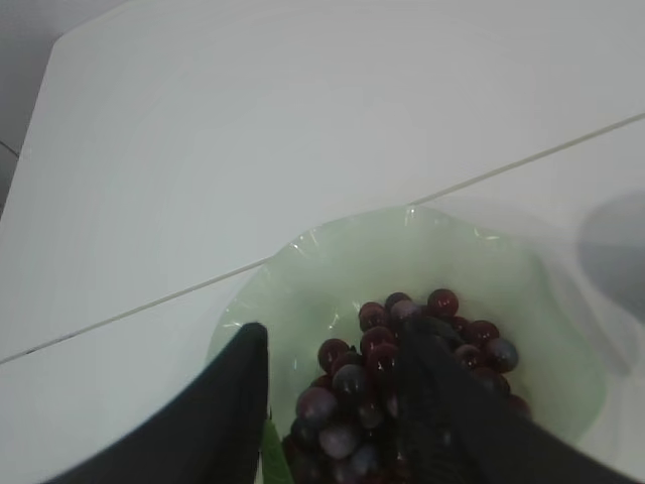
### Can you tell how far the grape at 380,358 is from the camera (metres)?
0.233 metres or so.

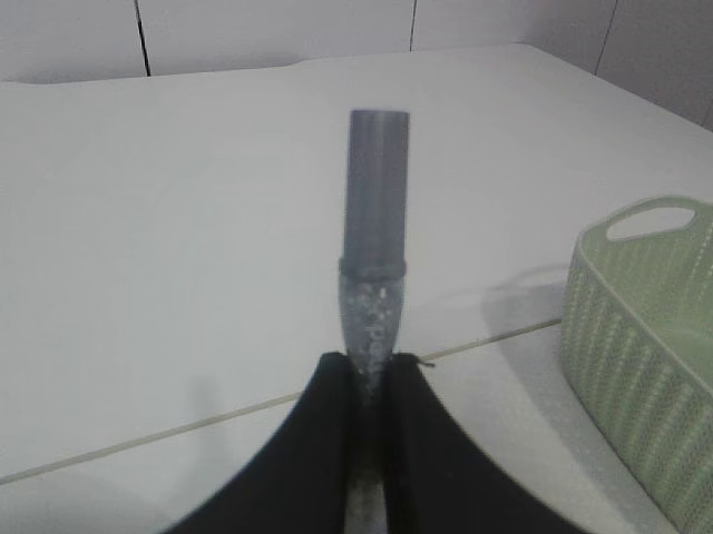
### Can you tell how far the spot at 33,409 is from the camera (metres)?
0.311 metres or so.

